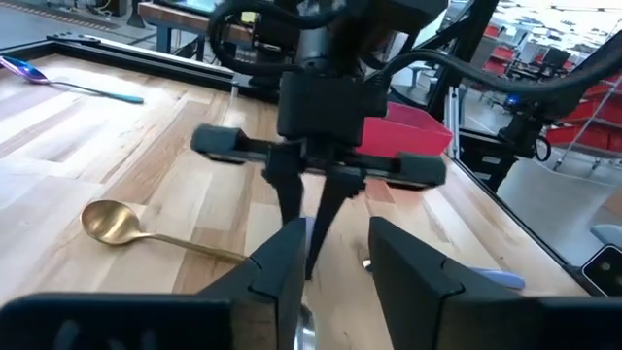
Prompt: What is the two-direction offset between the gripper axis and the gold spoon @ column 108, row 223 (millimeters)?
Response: Shift 165 mm left and 57 mm down.

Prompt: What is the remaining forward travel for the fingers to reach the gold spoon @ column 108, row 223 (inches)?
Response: 4.4 in or so.

